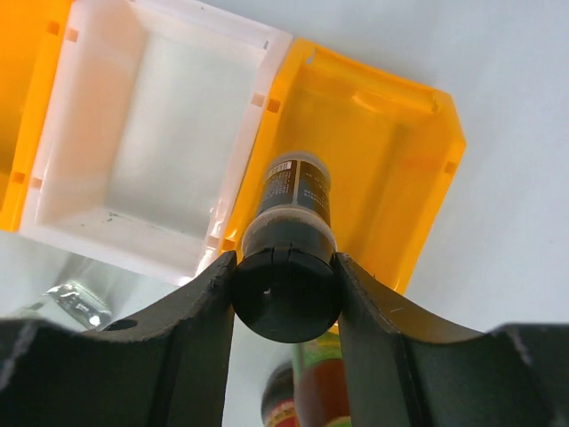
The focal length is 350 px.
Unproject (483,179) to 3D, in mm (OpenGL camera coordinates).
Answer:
(162, 31, -288)

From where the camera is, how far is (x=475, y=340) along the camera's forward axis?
0.041 metres

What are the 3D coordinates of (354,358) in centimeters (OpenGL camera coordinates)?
(1.9, -4.1, -9.8)

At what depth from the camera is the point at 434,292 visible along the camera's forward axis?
30.4 cm

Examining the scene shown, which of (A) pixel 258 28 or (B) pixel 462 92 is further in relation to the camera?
(B) pixel 462 92

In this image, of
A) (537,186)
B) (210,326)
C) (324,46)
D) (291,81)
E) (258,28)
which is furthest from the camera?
(537,186)

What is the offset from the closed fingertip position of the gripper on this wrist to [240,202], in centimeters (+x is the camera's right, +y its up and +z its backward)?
(-2.9, 2.5, -6.7)

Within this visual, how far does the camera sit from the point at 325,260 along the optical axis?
4.81 inches

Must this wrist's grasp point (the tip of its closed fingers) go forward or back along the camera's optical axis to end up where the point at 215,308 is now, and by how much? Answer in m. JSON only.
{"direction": "back", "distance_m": 0.051}

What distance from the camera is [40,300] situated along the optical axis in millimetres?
301

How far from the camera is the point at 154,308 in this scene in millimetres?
86

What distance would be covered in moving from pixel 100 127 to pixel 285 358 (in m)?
0.243

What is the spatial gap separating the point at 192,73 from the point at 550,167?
30.3 centimetres

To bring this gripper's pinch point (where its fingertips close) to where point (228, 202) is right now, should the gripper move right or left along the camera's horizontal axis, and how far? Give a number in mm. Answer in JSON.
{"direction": "left", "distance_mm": 36}

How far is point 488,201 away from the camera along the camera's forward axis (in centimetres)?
29.1

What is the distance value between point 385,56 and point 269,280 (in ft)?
0.747

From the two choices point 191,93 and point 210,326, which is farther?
point 191,93

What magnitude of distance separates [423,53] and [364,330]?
25.6cm

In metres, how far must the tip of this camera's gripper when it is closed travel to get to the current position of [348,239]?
0.155

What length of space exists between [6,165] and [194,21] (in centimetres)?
18.9

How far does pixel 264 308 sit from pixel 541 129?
0.289m

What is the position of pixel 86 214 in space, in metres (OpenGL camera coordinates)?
(-0.150, 0.001, -0.256)

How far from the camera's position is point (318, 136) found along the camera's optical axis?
0.917ft

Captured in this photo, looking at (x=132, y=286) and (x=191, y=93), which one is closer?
(x=191, y=93)

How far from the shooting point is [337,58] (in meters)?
0.244

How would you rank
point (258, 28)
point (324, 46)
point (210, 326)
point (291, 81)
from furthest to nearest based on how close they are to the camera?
1. point (324, 46)
2. point (258, 28)
3. point (291, 81)
4. point (210, 326)

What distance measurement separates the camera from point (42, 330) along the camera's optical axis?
0.036 m
